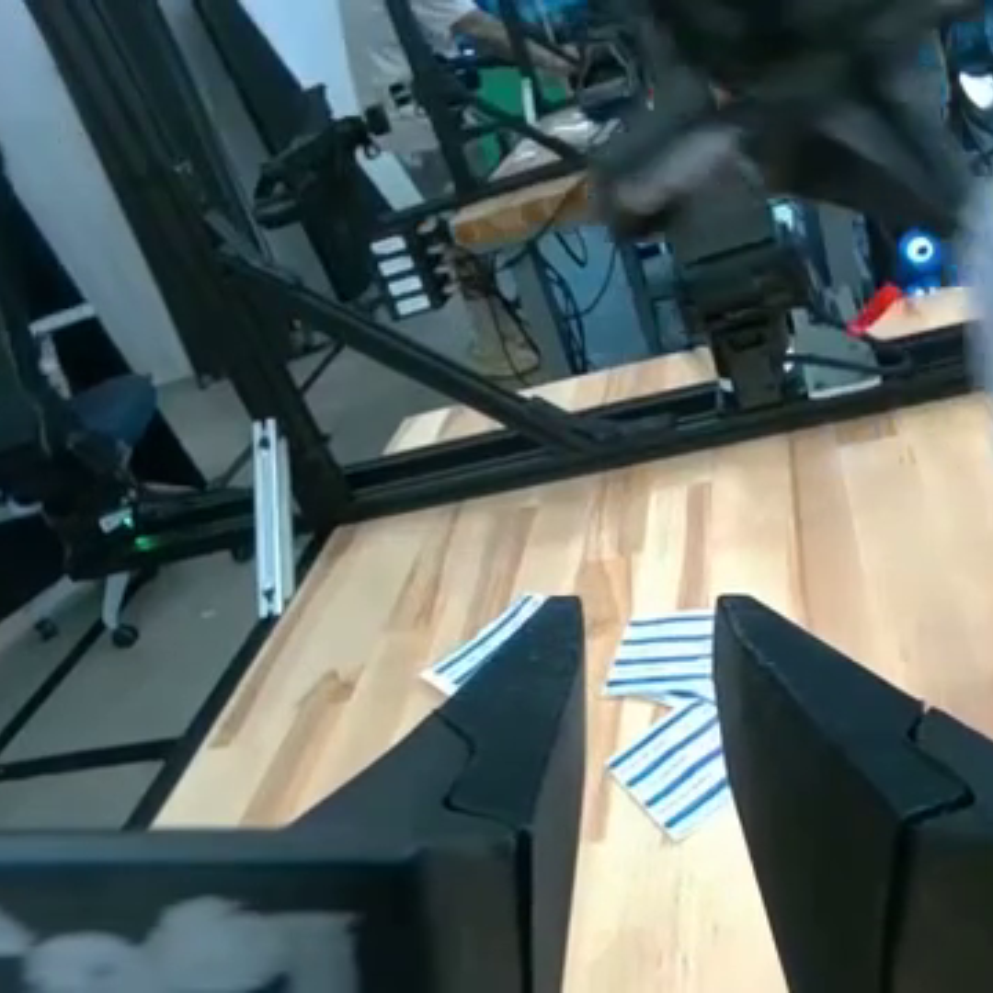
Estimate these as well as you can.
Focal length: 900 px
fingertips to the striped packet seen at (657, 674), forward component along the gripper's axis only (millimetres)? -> 320 mm in the pointing direction.
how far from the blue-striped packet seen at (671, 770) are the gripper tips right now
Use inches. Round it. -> That's about 13 in.
